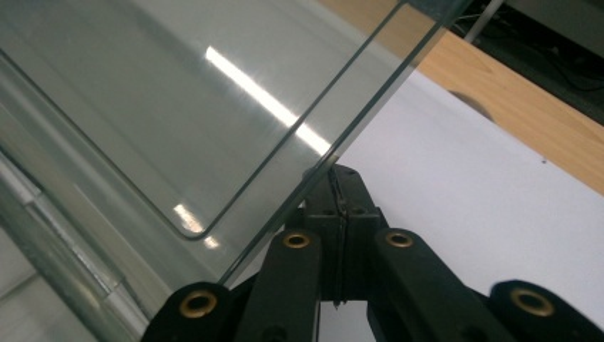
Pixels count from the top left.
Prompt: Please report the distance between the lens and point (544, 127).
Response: 22 centimeters.

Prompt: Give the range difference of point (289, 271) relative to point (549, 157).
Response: -14 centimeters.

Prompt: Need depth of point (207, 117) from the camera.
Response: 14 centimeters.

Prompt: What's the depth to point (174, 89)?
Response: 15 centimeters.

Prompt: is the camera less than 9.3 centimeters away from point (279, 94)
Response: No.

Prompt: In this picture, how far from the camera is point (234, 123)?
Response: 14 centimeters.

